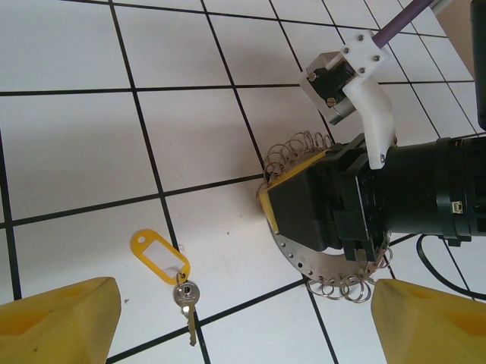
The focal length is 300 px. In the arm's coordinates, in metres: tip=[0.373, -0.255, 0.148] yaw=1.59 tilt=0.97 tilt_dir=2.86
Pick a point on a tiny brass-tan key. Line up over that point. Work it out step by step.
Tiny brass-tan key: at (187, 297)
Going straight down, the gripper lands at: (164, 310)
Offset right in the picture ≈ 0.015 m
Offset up in the picture ≈ 0.009 m
Picture right, in the arm's axes = (cos(yaw), sin(yaw)) = (cos(1.59), sin(1.59)) = (-0.019, 1.000)
Picture up, in the arm's axes = (-sin(yaw), cos(yaw)) = (-1.000, -0.019)
Move = offset right · picture right + offset up · picture up = 0.015 · (-0.019, 1.000) + 0.009 · (-1.000, -0.019) = (-0.009, 0.015) m
Target = tip + move = (0.373, -0.255) + (-0.009, 0.015) = (0.364, -0.240) m
Distance to move = √((-0.009)² + 0.015²) = 0.017 m
Lined up before the move (within 0.02 m)? 0.017 < 0.02, so yes
